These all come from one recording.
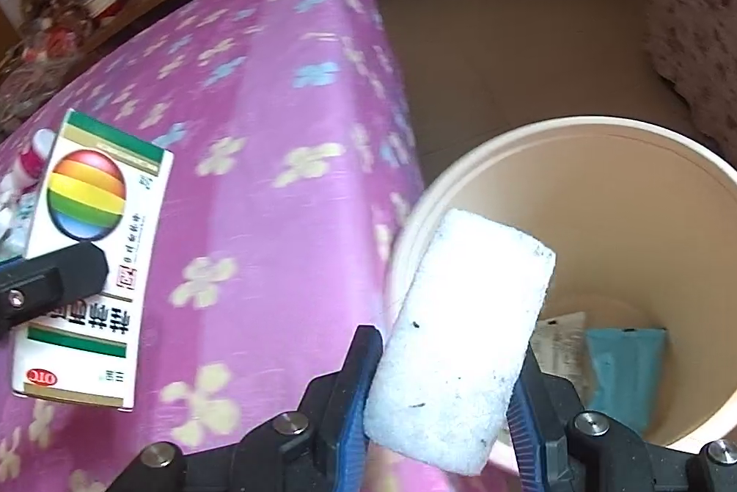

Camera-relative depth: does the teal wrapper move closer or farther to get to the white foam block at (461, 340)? Closer.
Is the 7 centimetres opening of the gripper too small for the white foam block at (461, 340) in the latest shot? No.
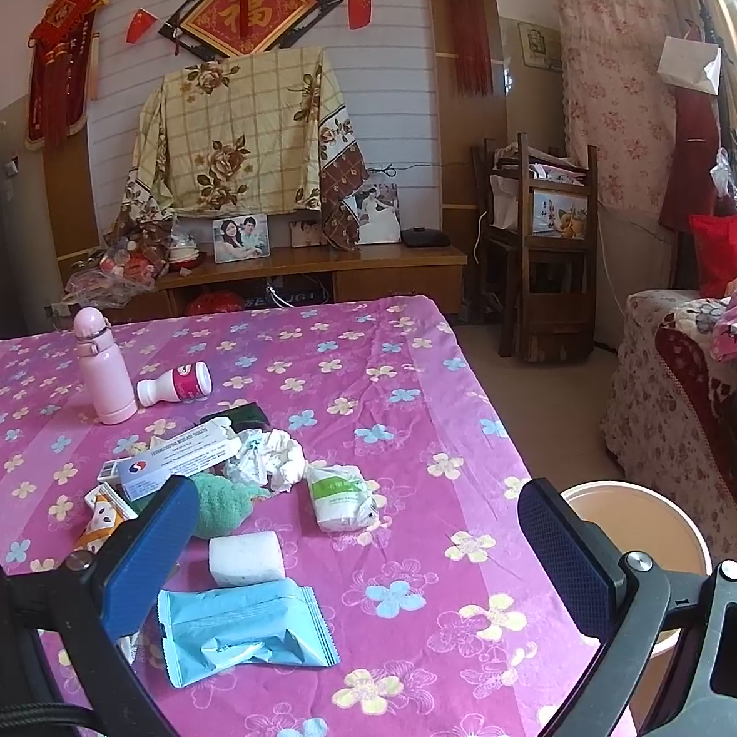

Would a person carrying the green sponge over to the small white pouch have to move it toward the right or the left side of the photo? Right.
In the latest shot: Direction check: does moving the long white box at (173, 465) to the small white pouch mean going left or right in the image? Right.
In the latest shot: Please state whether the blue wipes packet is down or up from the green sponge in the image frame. Down.
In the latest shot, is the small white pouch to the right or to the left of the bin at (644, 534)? Left.
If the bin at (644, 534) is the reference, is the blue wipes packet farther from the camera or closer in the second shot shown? Closer.
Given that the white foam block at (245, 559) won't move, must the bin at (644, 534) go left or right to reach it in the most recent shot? Left.
